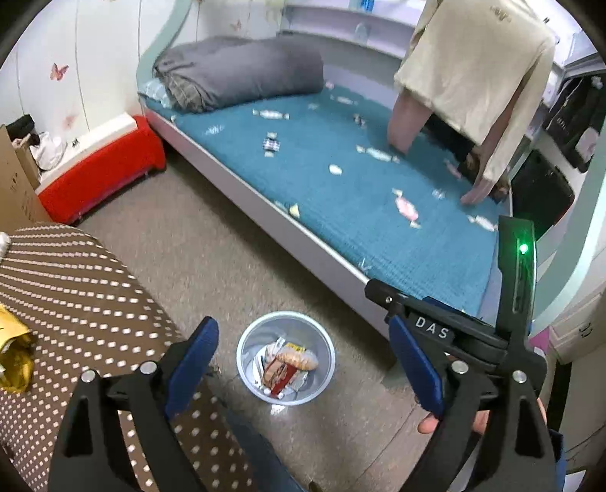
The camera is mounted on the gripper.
Which is farther out, pixel (268, 382) or pixel (319, 120)?
pixel (319, 120)
is pixel (136, 300) more distant from the lens than pixel (371, 452)
no
Tell me: pixel (117, 265) or pixel (357, 90), which is nearer the camera?
pixel (117, 265)
What's the depth to pixel (263, 342)?
725 mm
